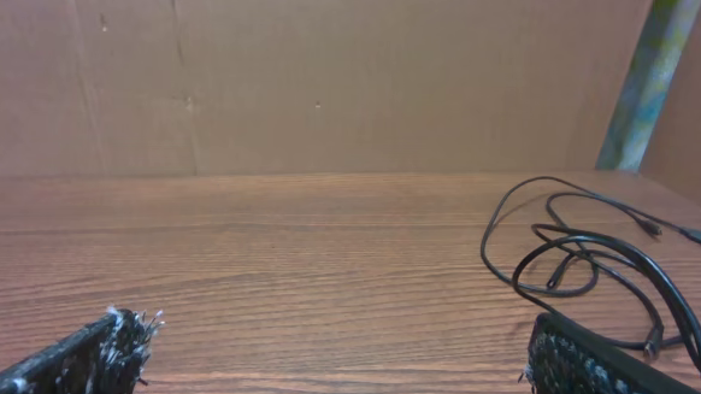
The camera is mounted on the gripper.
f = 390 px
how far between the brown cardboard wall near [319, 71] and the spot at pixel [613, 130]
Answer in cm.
50.4 cm
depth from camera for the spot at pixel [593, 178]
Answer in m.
0.642 m
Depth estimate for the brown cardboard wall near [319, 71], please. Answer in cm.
57.2 cm
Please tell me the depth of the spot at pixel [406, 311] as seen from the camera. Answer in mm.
361 mm
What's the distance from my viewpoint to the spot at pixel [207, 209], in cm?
52.6 cm
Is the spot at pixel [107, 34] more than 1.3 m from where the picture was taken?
No
